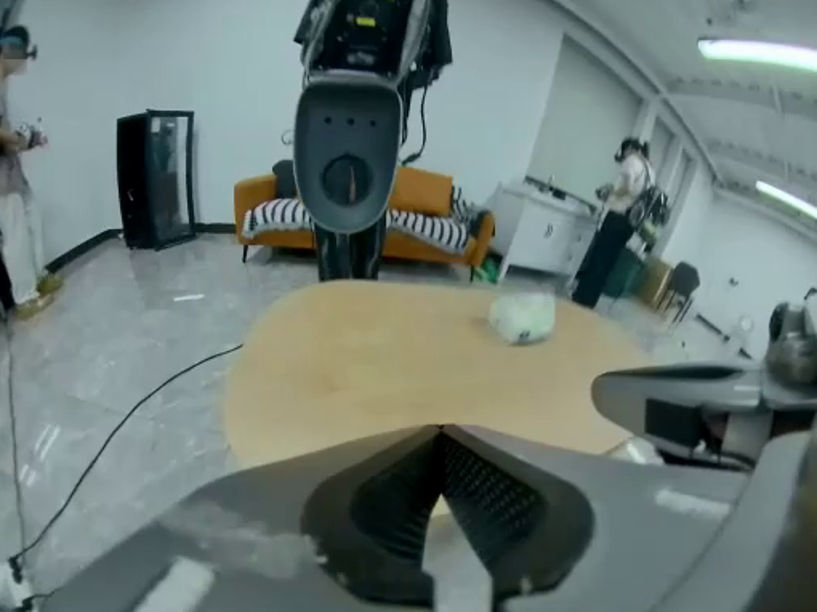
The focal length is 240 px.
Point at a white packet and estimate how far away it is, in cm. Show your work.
Location: (523, 316)
Opposite edges: (522, 290), (522, 343)
Size in the image = 343 - 290 = 53 px
Physical size ≈ 11.6 cm
Distance = focal length × physical size / size in the image = 240 × 11.6 / 53 = 52.5 cm
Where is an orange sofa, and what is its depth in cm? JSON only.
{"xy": [436, 201], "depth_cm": 187.2}
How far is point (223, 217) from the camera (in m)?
1.690
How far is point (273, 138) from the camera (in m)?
1.516
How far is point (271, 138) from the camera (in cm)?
151.1
